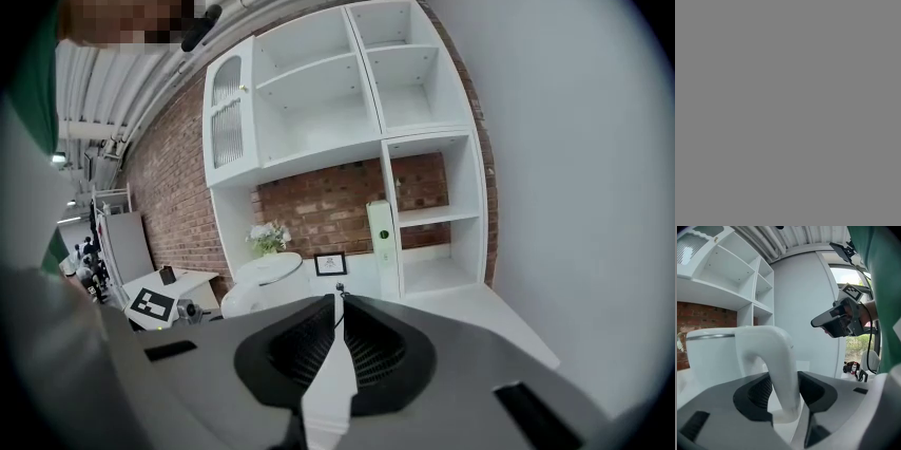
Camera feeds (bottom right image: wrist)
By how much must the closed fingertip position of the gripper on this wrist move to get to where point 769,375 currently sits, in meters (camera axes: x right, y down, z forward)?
(-0.028, -0.003, -0.030)

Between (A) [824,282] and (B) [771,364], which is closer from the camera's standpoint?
(B) [771,364]

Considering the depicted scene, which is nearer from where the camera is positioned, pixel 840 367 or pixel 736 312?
pixel 736 312

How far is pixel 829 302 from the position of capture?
774 mm

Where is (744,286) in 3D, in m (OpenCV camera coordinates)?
(-0.389, -0.468, 0.428)

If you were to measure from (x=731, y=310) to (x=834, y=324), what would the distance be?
80.7 centimetres

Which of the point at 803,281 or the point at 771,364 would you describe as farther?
the point at 803,281

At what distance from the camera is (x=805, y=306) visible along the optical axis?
0.881 meters

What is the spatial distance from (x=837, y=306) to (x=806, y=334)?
2.491 feet

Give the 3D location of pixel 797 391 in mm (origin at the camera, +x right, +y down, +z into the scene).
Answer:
(13, 76, 77)

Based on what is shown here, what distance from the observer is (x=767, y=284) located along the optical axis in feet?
1.941

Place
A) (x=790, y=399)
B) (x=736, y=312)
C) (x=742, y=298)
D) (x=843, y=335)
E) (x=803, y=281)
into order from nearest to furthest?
(x=790, y=399) < (x=843, y=335) < (x=742, y=298) < (x=736, y=312) < (x=803, y=281)

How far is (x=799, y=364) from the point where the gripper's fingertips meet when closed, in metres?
0.511

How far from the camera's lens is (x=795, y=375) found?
0.081 metres

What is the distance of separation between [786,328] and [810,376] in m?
0.942

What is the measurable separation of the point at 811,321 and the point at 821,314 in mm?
36

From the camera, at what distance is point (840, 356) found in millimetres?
762

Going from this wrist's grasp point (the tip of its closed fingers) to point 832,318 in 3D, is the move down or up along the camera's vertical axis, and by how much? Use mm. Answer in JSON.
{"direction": "up", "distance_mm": 107}

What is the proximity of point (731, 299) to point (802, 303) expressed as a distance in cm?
85.6

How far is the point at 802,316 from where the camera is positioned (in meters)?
0.905

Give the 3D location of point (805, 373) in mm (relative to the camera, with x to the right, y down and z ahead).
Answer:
(23, 49, 82)

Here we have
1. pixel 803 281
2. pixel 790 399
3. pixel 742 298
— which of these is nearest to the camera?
pixel 790 399

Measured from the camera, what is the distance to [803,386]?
0.246 ft

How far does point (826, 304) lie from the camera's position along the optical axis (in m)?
0.791

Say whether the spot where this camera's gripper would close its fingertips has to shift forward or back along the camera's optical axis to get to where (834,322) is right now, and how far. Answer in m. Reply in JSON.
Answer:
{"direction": "forward", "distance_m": 0.072}

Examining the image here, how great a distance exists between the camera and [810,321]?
87.3 centimetres

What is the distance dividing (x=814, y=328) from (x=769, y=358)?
34.73 inches
